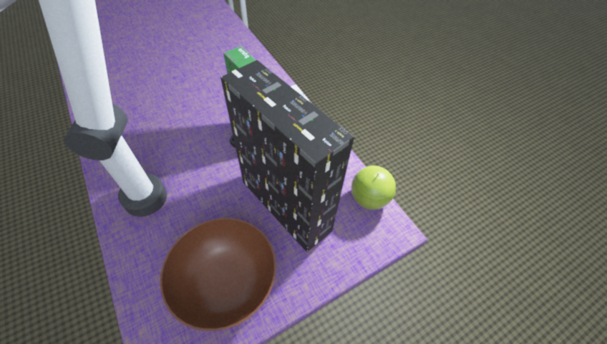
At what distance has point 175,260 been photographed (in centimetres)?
52.2

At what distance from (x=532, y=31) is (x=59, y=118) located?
296.3 cm

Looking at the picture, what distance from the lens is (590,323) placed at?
1138 mm

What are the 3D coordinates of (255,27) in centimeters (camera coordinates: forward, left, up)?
(216.7, 31.8, 96.3)

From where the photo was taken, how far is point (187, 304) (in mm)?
504

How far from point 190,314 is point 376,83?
5.460ft

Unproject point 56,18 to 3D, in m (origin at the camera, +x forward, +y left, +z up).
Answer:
(0.315, 0.241, 0.149)

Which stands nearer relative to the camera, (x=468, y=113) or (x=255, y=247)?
(x=255, y=247)

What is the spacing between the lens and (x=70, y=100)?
1.338 feet

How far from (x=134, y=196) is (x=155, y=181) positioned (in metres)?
0.049

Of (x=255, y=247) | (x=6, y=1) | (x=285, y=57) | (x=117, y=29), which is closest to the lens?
(x=6, y=1)

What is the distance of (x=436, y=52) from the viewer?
6.762 ft

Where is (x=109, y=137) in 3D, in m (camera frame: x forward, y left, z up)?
(0.458, 0.273, 0.049)

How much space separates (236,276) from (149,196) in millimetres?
221

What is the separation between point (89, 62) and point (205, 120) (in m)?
0.404

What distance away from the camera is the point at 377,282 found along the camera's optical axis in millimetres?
1199

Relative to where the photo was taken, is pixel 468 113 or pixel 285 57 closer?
pixel 468 113

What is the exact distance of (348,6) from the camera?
2368 millimetres

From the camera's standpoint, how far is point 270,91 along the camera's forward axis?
0.437 m

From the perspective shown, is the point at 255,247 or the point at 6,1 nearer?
the point at 6,1

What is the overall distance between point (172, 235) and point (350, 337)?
30.38 inches

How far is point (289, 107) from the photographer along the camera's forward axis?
420mm

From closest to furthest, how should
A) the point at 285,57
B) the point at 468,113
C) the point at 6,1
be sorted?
the point at 6,1 → the point at 468,113 → the point at 285,57
